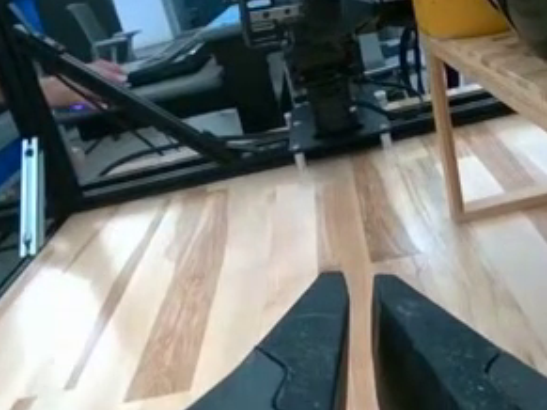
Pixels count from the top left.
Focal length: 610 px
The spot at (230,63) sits 1106 mm from the camera.
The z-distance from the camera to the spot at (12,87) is 748 mm.
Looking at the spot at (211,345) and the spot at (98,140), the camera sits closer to the spot at (211,345).
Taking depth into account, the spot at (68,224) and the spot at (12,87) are 180 mm apart.
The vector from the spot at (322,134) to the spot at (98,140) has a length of 361 mm.
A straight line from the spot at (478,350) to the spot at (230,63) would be 1074 mm long.
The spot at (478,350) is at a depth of 73 mm.
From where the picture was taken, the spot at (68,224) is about 780 mm away.
